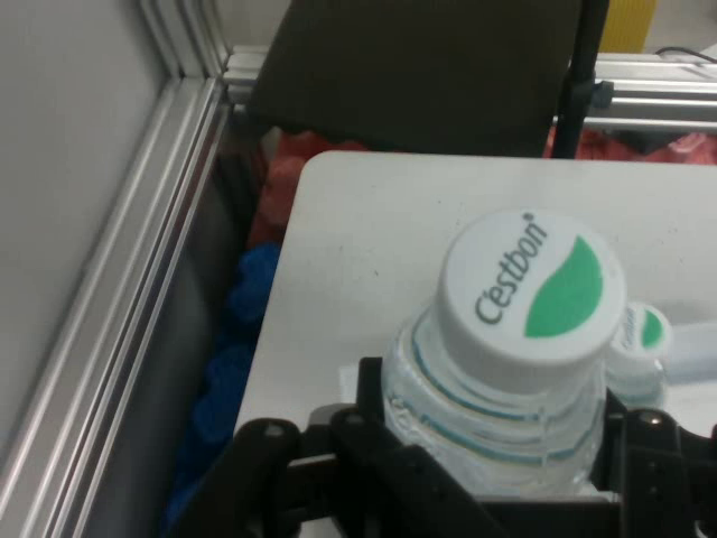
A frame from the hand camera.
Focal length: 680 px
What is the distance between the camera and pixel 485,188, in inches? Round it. I'd estimate 25 in.
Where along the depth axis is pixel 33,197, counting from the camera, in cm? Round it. Approximately 53 cm.
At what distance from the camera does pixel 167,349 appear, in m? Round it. Estimated at 0.74 m.
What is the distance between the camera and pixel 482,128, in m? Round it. It's roughly 0.68 m from the lens.
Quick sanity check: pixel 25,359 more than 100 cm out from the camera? no
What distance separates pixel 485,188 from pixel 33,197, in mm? approx 384 mm
